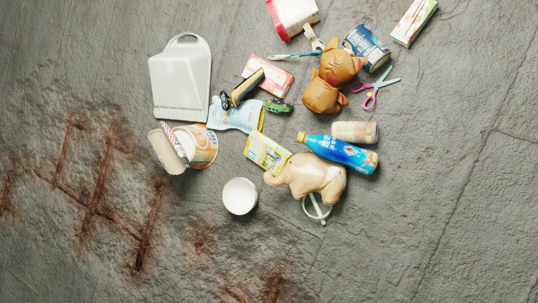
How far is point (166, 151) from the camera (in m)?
1.101
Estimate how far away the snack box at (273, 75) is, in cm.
115.1
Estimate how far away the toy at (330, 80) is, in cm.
102.9
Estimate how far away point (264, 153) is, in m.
1.121
